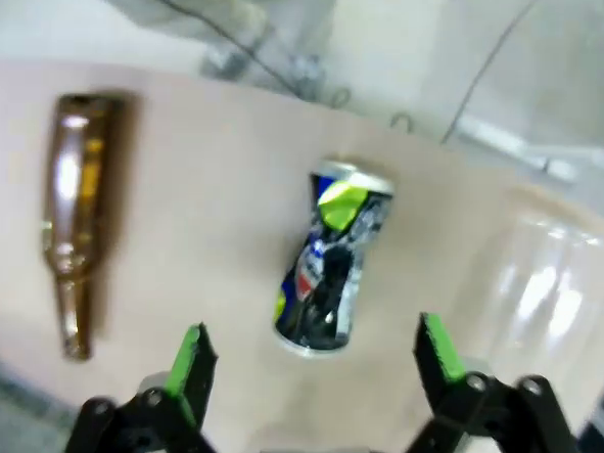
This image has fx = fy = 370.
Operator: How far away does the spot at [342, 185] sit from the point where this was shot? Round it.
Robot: 0.20 metres
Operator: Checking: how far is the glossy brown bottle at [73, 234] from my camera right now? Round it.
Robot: 0.25 metres
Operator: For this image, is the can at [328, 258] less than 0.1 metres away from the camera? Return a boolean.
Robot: false
